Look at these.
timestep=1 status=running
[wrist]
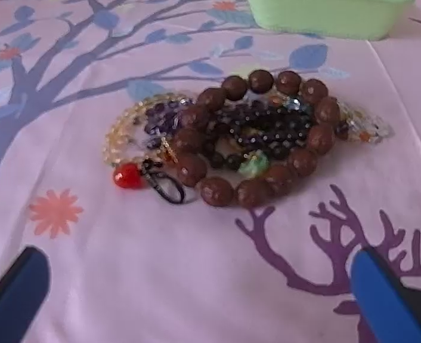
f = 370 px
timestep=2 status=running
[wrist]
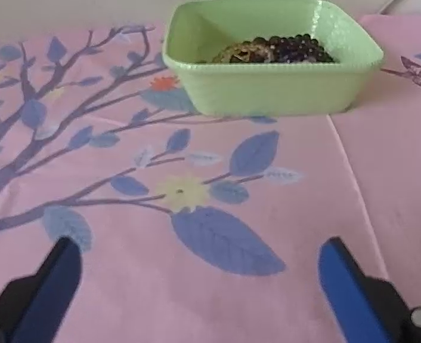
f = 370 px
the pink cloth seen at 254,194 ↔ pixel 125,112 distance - 0.137 m
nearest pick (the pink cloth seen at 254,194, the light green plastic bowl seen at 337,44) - The pink cloth
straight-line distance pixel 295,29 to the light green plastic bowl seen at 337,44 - 0.058 m
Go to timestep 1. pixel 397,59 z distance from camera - 0.291 m
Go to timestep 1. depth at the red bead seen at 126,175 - 0.193 m
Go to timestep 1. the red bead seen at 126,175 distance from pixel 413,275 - 0.159 m
